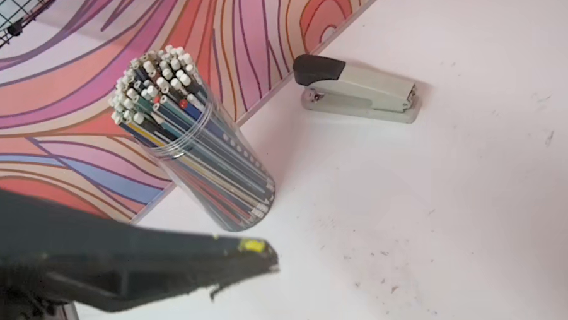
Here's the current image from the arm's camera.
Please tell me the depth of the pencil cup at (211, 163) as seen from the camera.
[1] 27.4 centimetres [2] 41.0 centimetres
2

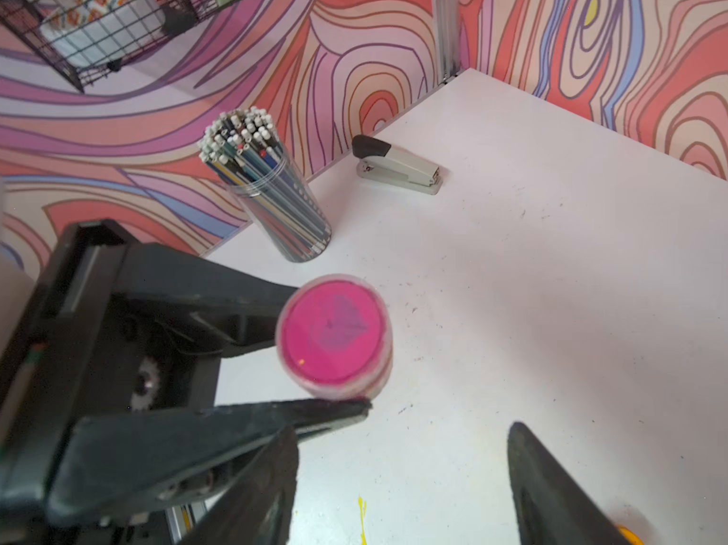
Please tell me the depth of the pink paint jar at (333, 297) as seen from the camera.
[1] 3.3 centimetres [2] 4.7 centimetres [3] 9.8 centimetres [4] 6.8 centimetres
3

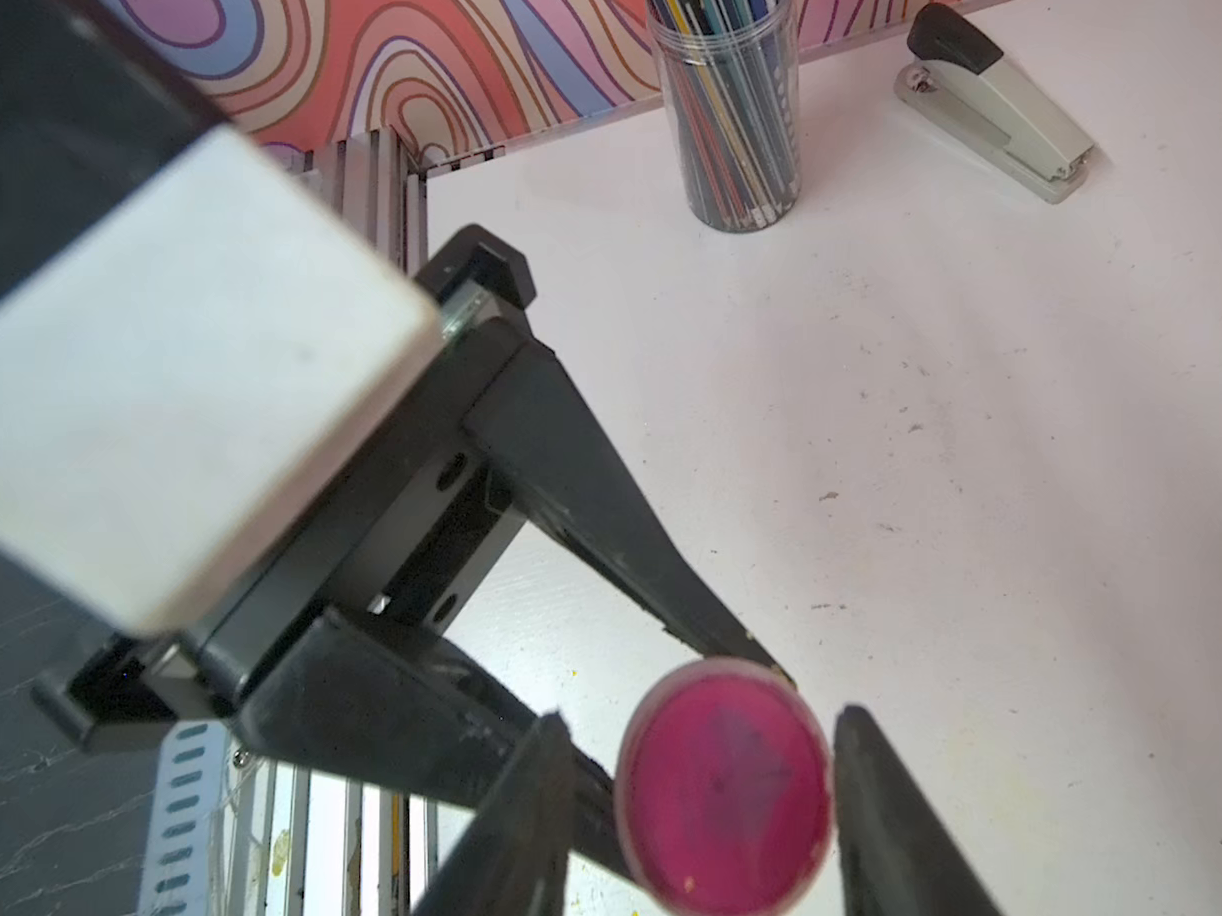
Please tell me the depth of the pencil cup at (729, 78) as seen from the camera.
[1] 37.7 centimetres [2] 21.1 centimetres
1

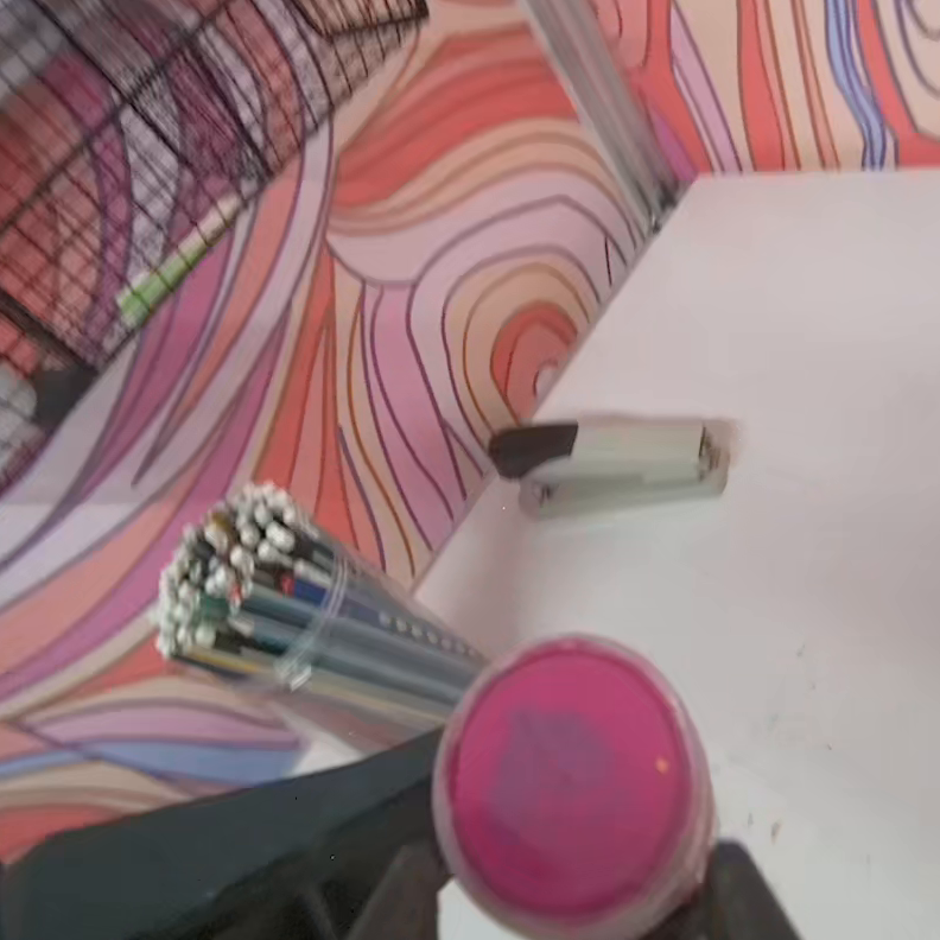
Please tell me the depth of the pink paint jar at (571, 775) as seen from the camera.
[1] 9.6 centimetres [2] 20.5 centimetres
1

